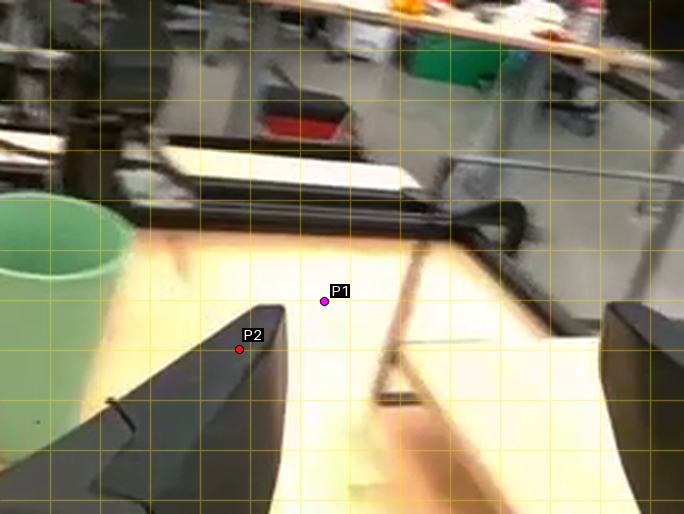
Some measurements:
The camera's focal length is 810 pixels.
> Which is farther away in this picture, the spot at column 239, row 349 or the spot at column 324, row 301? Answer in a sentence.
It would be the spot at column 324, row 301.
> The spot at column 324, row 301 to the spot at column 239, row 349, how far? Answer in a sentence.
It's about 564mm.
